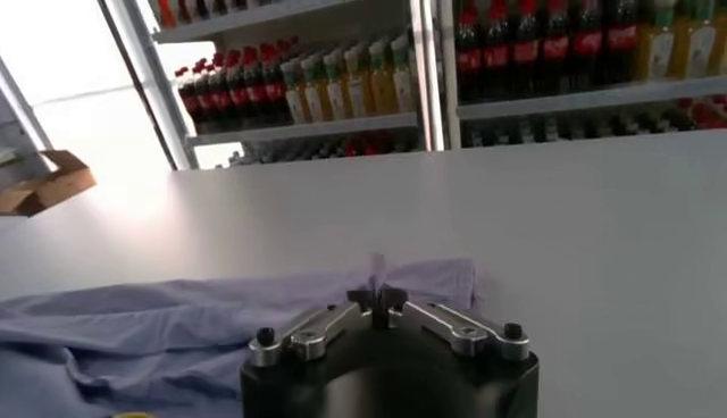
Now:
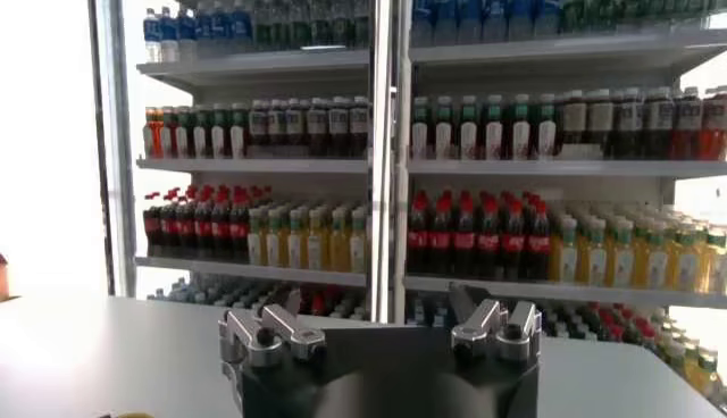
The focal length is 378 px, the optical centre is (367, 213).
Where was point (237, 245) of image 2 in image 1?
[278, 107]
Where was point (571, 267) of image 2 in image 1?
[664, 59]
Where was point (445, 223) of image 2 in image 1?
[502, 34]
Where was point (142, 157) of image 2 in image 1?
[157, 30]
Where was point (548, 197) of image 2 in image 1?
out of view
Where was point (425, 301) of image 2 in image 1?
[483, 133]
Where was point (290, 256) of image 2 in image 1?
[333, 107]
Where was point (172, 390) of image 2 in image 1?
[242, 238]
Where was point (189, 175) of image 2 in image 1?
[211, 43]
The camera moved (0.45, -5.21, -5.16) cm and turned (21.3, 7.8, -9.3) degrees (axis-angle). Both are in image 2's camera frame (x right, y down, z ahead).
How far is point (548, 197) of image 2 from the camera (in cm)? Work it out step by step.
Match in image 1: out of view, so can't triangulate
Depth by eye ~ 137.7 cm
